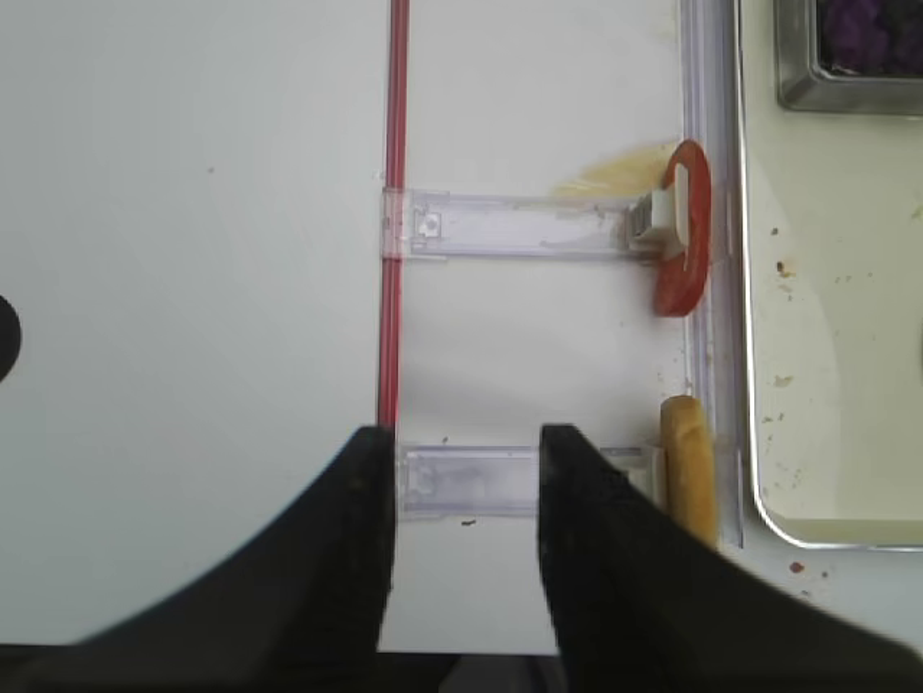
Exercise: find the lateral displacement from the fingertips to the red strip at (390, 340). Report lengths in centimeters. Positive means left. 3.7
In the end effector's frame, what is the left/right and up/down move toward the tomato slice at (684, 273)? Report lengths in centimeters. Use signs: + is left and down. [-10.8, 3.7]
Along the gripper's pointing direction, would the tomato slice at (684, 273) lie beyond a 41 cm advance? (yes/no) no
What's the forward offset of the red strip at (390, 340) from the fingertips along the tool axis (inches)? 9.5
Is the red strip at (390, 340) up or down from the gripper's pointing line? down
